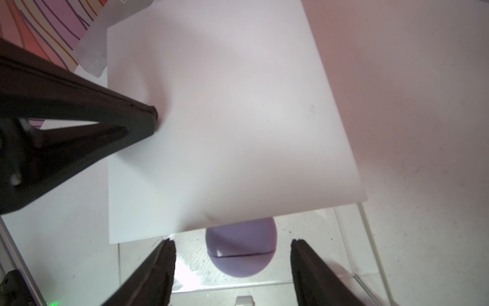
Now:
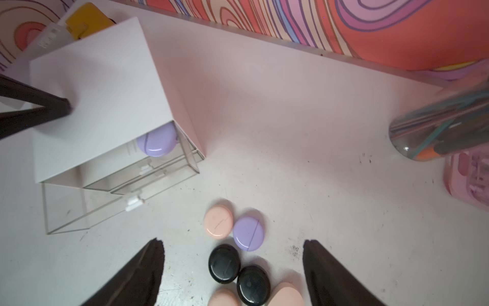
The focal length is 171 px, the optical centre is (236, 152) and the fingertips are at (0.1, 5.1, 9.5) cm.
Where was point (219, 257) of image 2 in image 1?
out of view
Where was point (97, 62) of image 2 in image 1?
[201, 34]
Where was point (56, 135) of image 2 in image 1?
[136, 165]
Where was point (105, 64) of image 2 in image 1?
[213, 39]
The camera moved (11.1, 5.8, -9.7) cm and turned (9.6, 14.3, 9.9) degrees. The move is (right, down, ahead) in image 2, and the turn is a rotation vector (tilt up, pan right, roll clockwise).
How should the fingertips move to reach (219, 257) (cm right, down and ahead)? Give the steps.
Same point in image 1: out of view, so can't triangulate
Depth ≈ 25.8 cm
Right of the camera ≈ -2.5 cm
Down from the camera ≈ 14.8 cm
From the fingertips = (right, down, depth) - fingertips = (-2.5, 14.8, 25.8) - (0.1, 5.1, 9.5) = (-2.6, 9.7, 16.3) cm
If I closed now, would that point be between the fingertips? no
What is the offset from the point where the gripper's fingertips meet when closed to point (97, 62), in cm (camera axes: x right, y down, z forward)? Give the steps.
Same point in image 1: (201, 34)
Lens distortion: small
Corrected for the turn = (201, 34) rotated by (-9.6, -14.3, -9.9) degrees = (141, 74)
Disparity in x = 141 - 97 = 44 px
Pixels from centre = 141 - 236 = -95 px
Depth = (focal length × move right - pixels from centre × move ahead) / disparity = (171 × 11.1 - (-95) × (-9.7)) / 44 = (1898.1 - 921.5) / 44 = 976.6 / 44 = 22.2 cm
Right of the camera ≈ -18.0 cm
Down from the camera ≈ -11.0 cm
From the fingertips = (right, down, depth) - fingertips = (-18.0, -11.0, 22.2) - (0.1, 5.1, 9.5) = (-18.1, -16.1, 12.7) cm
If I closed now, would that point be between the fingertips? no
